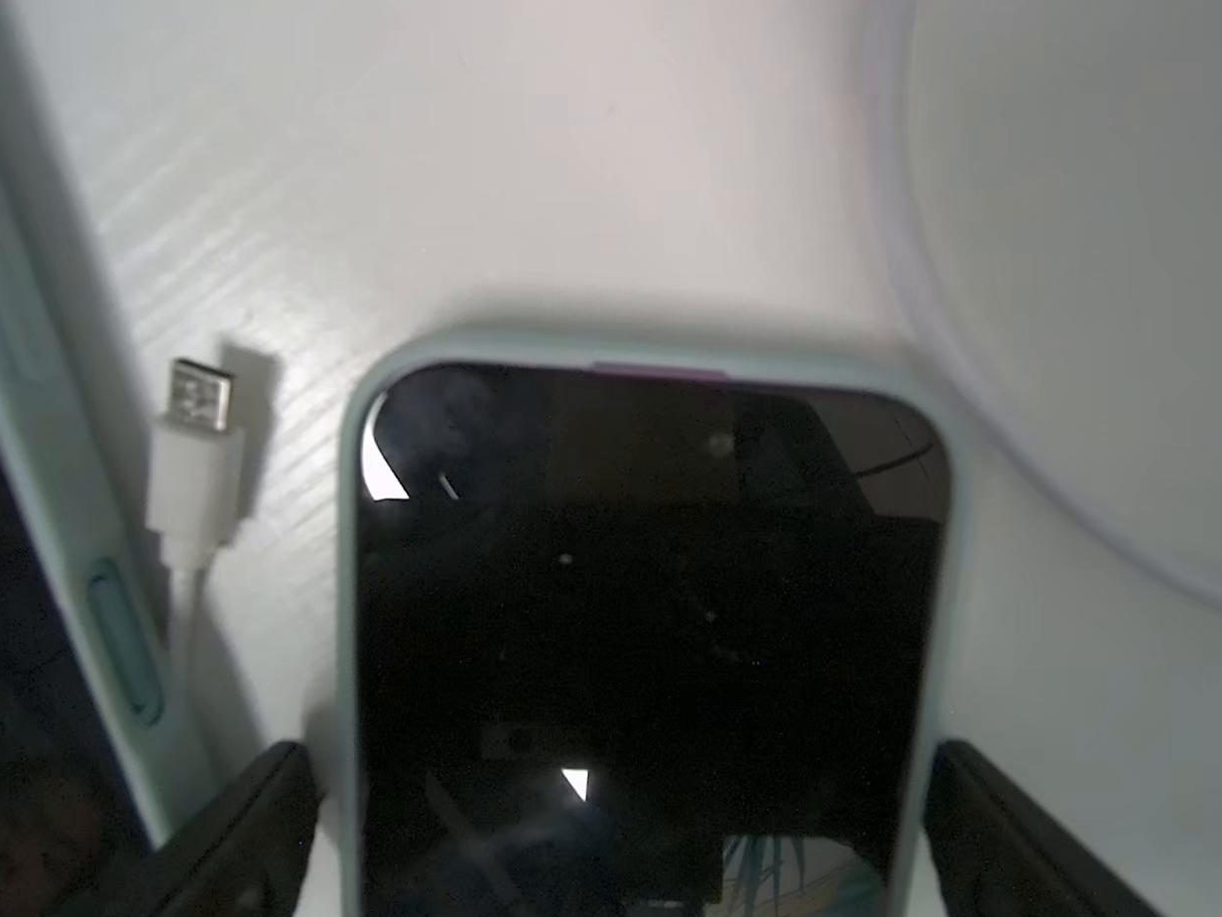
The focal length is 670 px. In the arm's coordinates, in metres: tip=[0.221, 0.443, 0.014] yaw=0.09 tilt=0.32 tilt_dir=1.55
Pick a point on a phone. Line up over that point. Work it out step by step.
Phone: pixel (648, 559)
Going straight down, the gripper lands at: (621, 776)
Error right in the image ≈ 0.003 m
Error up in the image ≈ 0.033 m
Image right, in the arm's axes = (cos(yaw), sin(yaw)) = (cos(0.09), sin(0.09)) = (0.996, 0.090)
Image up, in the arm's axes = (-sin(yaw), cos(yaw)) = (-0.090, 0.996)
Move = error right × image right + error up × image up = 0.003 × (0.996, 0.090) + 0.033 × (-0.090, 0.996) = (0.000, 0.033) m
Target = tip + move = (0.221, 0.443) + (0.000, 0.033) = (0.221, 0.476) m
Length of the move = √(0.000² + 0.033²) = 0.033 m
Already lined up (within 0.02 m)? 0.033 ≥ 0.02, so no
